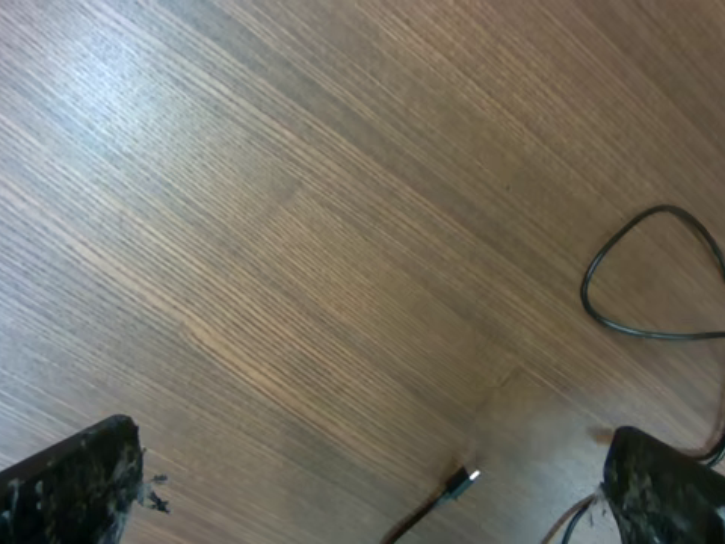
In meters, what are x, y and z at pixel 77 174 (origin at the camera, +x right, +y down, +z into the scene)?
(-0.137, -0.047, 0.239)

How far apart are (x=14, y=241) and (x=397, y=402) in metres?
0.211

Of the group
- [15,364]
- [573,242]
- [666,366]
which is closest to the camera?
[15,364]

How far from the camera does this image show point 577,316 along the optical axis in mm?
294

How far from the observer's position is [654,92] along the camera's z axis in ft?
0.948

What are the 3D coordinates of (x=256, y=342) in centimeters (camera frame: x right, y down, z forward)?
(-5.6, 3.7, 26.2)

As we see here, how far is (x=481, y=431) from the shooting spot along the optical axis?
0.951 ft

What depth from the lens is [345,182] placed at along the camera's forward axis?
262 millimetres

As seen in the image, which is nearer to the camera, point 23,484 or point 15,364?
point 23,484

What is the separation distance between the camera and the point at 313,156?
0.846 feet

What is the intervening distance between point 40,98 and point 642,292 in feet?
1.139

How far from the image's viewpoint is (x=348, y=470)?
278 mm

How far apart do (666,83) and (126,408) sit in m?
0.360

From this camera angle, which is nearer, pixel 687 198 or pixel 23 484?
pixel 23 484

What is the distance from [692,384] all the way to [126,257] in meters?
0.352

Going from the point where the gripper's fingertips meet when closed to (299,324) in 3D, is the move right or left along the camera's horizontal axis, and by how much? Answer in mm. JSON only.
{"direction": "left", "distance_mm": 36}

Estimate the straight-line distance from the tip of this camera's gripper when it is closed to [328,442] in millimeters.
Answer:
190

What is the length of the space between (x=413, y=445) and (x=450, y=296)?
0.291 feet

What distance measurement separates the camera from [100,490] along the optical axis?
84 millimetres

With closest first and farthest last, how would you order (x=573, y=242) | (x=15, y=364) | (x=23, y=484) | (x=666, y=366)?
(x=23, y=484)
(x=15, y=364)
(x=573, y=242)
(x=666, y=366)

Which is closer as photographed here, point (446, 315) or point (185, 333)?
point (185, 333)

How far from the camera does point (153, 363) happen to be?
254 mm

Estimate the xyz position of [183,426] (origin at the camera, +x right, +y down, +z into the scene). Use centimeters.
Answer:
(-9.4, 8.1, 25.9)

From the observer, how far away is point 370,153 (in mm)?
263

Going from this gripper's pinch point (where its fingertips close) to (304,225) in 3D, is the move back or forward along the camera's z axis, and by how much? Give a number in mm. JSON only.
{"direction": "forward", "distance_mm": 165}

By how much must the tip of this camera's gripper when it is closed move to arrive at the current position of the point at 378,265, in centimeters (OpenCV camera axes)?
(0.6, -3.8, 17.4)

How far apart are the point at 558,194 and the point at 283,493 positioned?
232 millimetres
